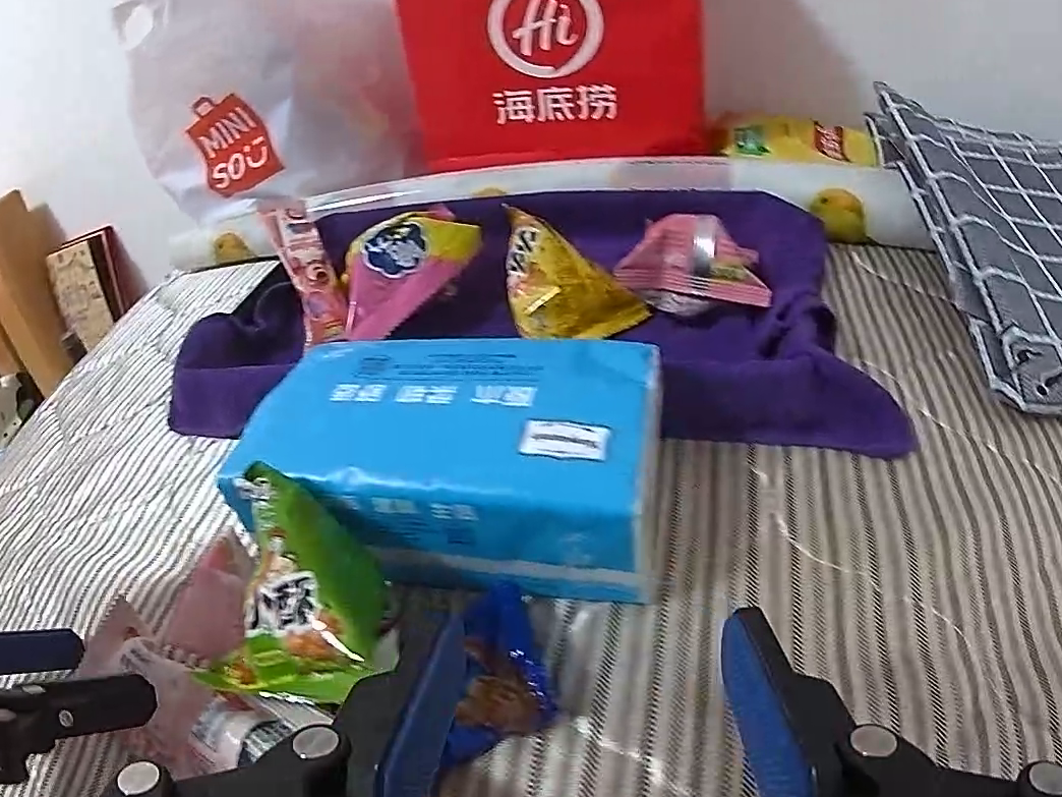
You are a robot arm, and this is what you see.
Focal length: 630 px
Operator: Give your best guess for how wide the blue tissue pack at column 461, row 447 is. In millimeters, please.
Robot: 93
Operator: what is distance of the blue packet at column 502, row 673 to the camera
In millimeters, please.
Robot: 189
Operator: Farther one, the green packet at column 298, row 602 or the checked grey cloth at column 1051, row 264?
Robot: checked grey cloth
Operator: Next: the white plastic bag at column 217, row 70 or the blue tissue pack at column 461, row 447, which is closer to the camera?
Robot: blue tissue pack
Operator: Who's farther from the camera here, the purple towel at column 766, row 386 or the red paper bag at column 547, row 19?
Robot: red paper bag
